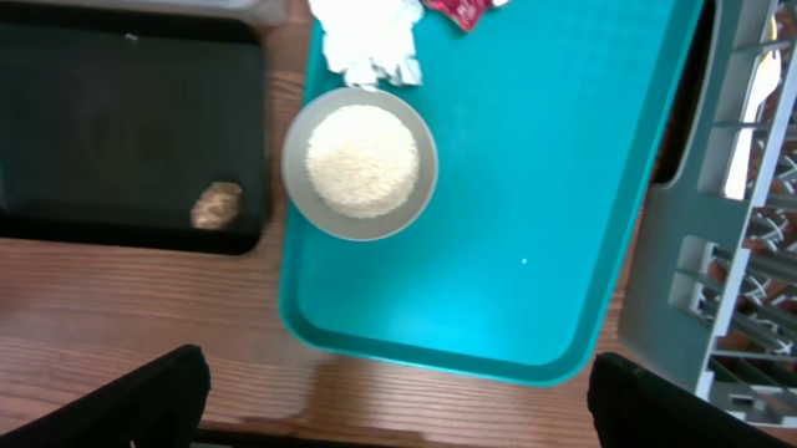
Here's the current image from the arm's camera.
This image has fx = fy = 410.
To blur out the part of the black tray at x=131, y=86 for privacy, which half of the image can stay sharp, right or left?
Answer:
Right
If the black tray at x=131, y=86 were shoved to the right across the picture, would it head toward the middle or the edge?
Answer:
The middle
